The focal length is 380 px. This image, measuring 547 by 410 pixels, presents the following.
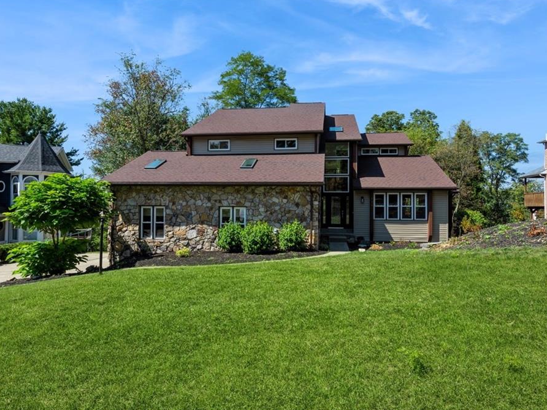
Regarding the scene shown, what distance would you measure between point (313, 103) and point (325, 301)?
17552 mm

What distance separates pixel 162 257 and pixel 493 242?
35.9ft

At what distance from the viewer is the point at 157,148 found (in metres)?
29.0

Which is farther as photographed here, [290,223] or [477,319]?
[290,223]

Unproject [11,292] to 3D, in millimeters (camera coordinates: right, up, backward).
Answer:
(-5940, -1977, -8665)

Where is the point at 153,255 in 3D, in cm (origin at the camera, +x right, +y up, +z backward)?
(-469, -197, -1484)

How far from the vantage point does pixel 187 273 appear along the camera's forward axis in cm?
905

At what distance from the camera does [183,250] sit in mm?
14134

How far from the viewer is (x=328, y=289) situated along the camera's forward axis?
733 centimetres

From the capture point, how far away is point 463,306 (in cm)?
624

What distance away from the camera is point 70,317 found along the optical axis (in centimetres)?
655

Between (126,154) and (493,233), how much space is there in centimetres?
2476

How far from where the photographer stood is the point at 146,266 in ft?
39.4

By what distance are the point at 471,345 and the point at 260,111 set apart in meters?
18.7

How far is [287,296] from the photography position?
704 centimetres

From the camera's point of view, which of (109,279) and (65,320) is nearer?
(65,320)

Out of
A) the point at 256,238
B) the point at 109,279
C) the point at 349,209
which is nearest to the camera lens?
the point at 109,279

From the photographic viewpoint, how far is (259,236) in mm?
13887

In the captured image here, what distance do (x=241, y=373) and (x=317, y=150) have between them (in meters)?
14.4

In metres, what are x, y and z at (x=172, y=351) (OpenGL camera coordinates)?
(-1.44, -2.08, -5.37)

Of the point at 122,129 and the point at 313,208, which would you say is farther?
the point at 122,129

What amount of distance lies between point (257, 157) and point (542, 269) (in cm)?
1255

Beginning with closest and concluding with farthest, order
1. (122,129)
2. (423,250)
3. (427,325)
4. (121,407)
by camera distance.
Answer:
(121,407), (427,325), (423,250), (122,129)
